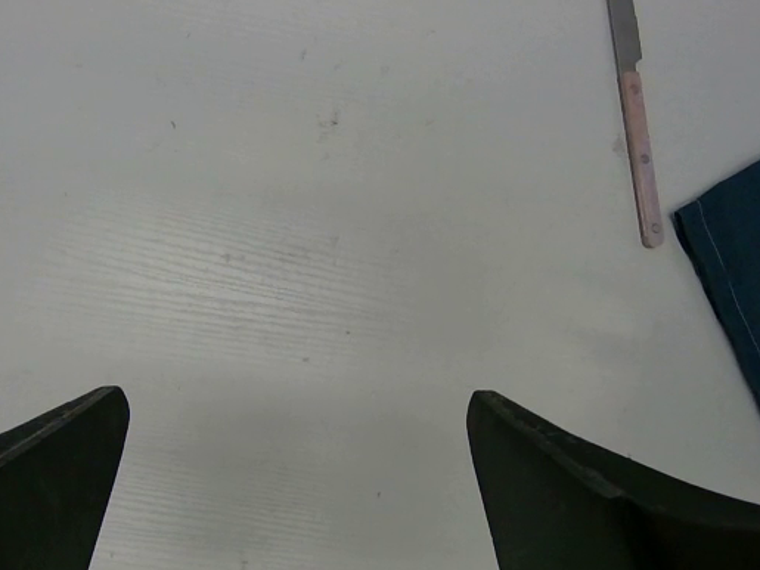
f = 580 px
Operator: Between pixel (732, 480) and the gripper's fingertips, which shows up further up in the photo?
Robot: the gripper's fingertips
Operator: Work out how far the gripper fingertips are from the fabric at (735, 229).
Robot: 375 mm
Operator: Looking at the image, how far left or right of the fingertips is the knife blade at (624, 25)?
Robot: right by 205 mm
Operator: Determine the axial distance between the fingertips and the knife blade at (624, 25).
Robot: 314 mm
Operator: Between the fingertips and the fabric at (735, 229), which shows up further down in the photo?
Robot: the fingertips
